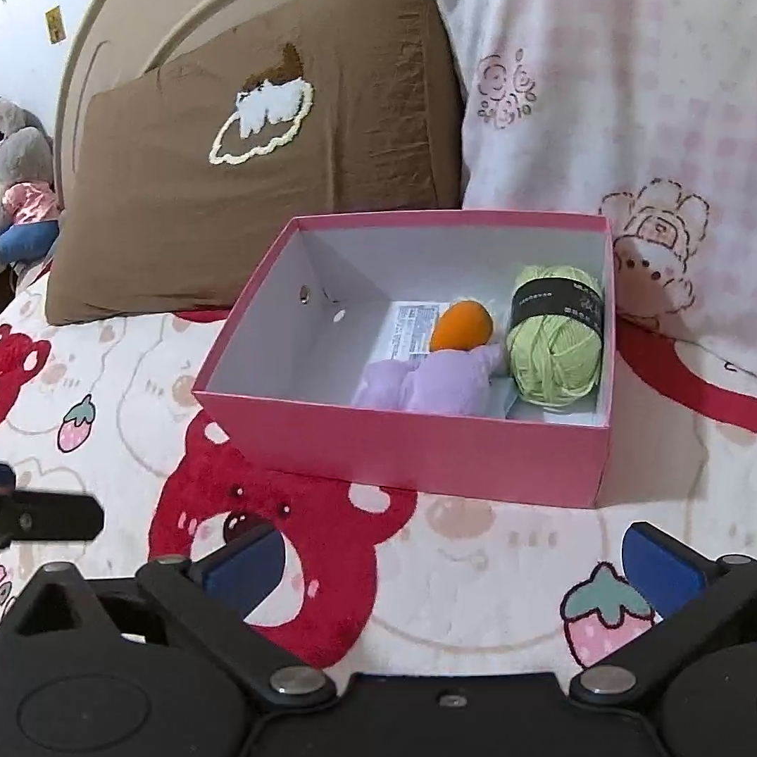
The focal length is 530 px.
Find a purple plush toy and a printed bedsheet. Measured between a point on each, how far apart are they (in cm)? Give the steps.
Purple plush toy: at (447, 382), depth ≈ 37.5 cm
Printed bedsheet: at (392, 582), depth ≈ 35.2 cm
Gap in the image plane ≈ 14.5 cm
Depth gap = 37.5 − 35.2 = 2.3 cm
Distance = √(gap in the image plane² + depth gap²) = √(14.5² + 2.3²) = 14.7 cm
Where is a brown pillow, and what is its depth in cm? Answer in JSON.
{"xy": [349, 67], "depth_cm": 40.6}
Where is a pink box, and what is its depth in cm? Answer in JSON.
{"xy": [338, 292], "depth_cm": 51.8}
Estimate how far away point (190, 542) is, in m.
0.39
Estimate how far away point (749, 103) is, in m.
0.30
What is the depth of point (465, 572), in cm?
35.0
